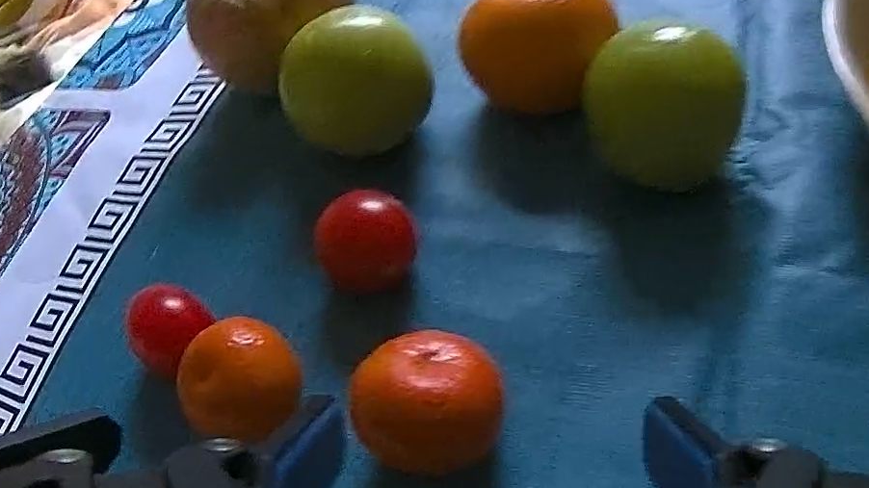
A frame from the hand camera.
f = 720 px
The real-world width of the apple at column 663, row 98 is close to 4.9 cm.
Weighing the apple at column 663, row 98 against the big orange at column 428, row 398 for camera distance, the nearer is the big orange.
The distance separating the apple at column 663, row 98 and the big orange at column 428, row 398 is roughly 10.9 cm.
